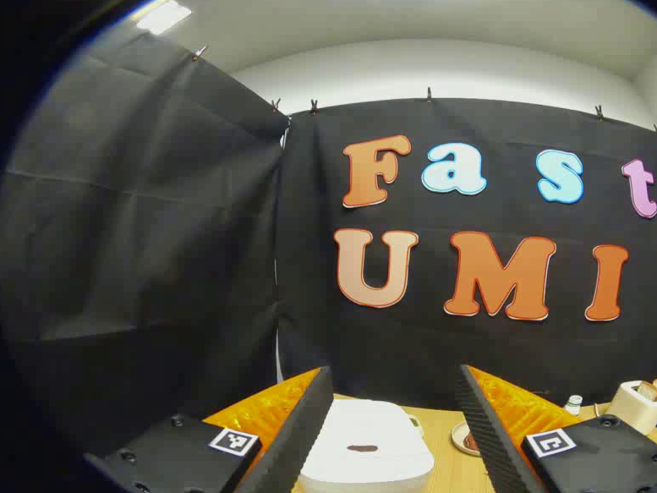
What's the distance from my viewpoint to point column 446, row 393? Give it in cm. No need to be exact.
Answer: Around 75 centimeters
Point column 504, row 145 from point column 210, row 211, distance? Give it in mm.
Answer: Around 1086 millimeters
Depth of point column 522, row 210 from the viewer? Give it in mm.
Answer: Around 711 millimeters
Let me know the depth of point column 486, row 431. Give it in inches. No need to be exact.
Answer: Around 3 inches
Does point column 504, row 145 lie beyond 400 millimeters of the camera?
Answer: Yes
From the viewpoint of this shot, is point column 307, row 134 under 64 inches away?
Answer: Yes
